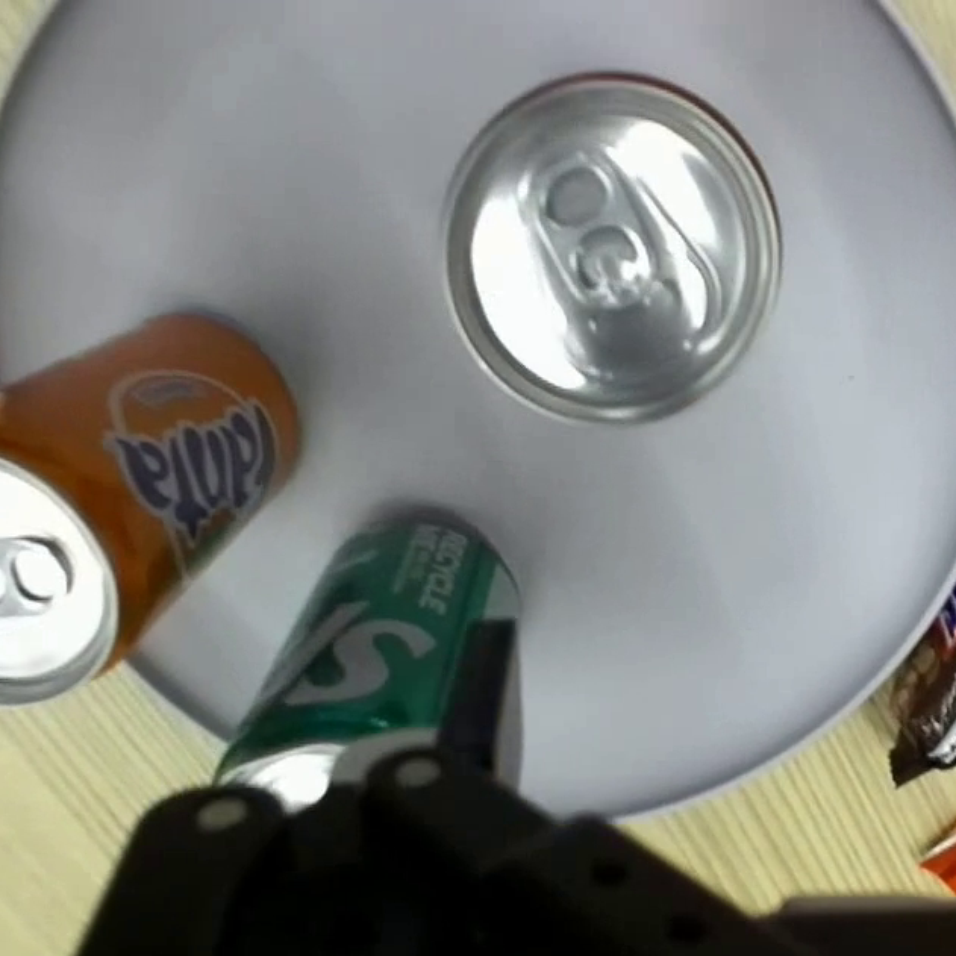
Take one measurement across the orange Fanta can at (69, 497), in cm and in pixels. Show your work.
Real span ≈ 5.6 cm
Edges: (13, 384), (139, 635)
Span in pixels = √((139 − 13)² + (635 − 384)²) = 281 px
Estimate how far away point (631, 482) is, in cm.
30.2
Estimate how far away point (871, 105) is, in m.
0.258
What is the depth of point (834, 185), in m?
0.269
